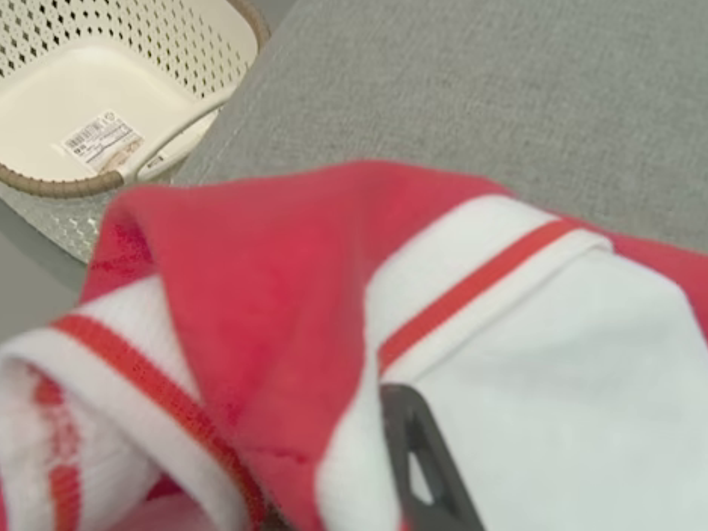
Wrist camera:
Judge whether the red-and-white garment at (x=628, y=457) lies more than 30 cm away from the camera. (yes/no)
no
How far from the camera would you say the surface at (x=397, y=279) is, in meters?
0.118 m
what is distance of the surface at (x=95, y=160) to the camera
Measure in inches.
27.4 in
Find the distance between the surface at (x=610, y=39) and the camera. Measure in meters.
0.283 m
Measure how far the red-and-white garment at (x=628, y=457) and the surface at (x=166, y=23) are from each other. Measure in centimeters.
67.5 cm
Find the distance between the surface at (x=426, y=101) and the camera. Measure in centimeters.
26.9 cm
